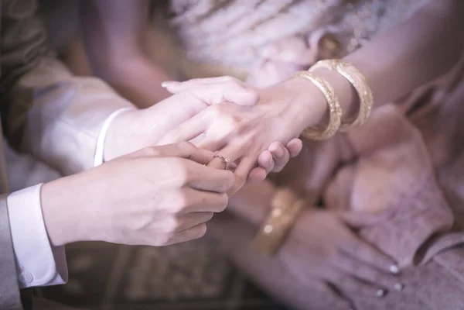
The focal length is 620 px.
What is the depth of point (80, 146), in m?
0.552
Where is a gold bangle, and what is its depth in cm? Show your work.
Position in the image: (356, 84)
Endpoints: (335, 59), (367, 118)
Apparent size = sqrt((367 - 335)^2 + (118 - 59)^2) = 67 px
True size: about 6.0 cm
Distance from the camera = focal length * true size / apparent size = 620 * 6.0 / 67 = 55.5 cm
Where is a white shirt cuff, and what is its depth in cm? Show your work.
Position in the image: (34, 242)
Endpoints: (19, 191), (46, 285)
Apparent size = sqrt((46 - 19)^2 + (285 - 191)^2) = 98 px
True size: about 7.4 cm
Distance from the camera = focal length * true size / apparent size = 620 * 7.4 / 98 = 46.8 cm
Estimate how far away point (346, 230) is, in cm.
65.0
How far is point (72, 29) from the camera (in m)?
0.605
